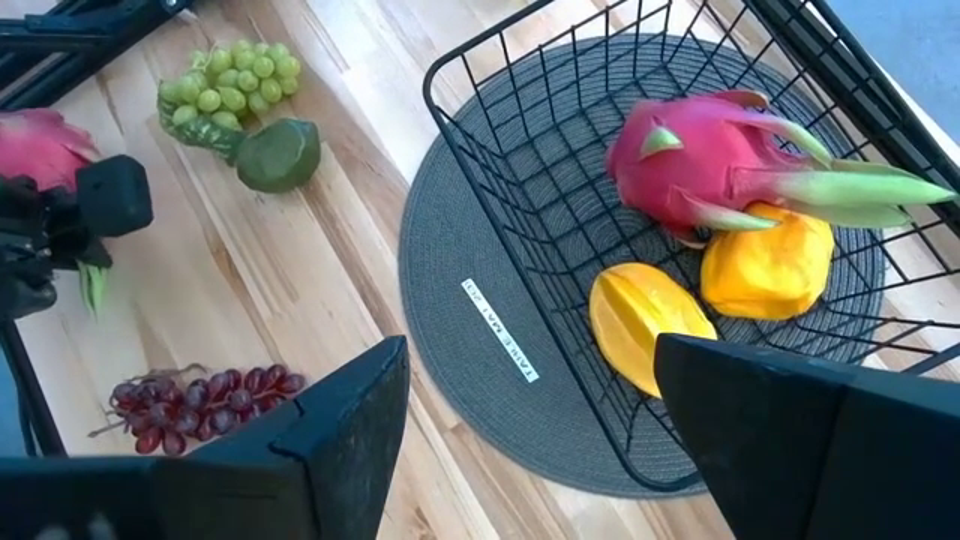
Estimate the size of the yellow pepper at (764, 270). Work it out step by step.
Actual size ≈ 7.6 cm
Endpoints: (755, 318), (777, 207)
Size in pixels = √((777 - 755)² + (318 - 207)²) = 113 px
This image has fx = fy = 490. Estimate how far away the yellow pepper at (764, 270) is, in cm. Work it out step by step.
Depth = focal length × actual size / size in pixels = 490 × 7.6 / 113 = 33.0 cm
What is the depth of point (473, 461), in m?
0.39
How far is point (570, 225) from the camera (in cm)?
40.2
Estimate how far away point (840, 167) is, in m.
0.28
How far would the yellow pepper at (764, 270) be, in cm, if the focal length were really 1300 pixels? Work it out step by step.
Depth = focal length × actual size / size in pixels = 1300 × 7.6 / 113 = 87.4 cm
